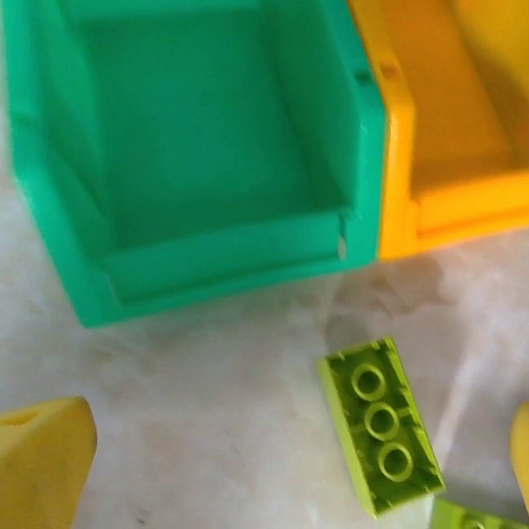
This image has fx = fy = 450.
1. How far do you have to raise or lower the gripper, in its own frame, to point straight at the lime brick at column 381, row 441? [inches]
Down: 2.9 in
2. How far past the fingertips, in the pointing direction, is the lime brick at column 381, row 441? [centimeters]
Approx. 6.2 cm
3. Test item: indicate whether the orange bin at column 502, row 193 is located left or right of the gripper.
Right
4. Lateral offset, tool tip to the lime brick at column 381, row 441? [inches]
Right: 1.3 in
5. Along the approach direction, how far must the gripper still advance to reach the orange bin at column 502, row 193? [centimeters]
Approx. 12.1 cm
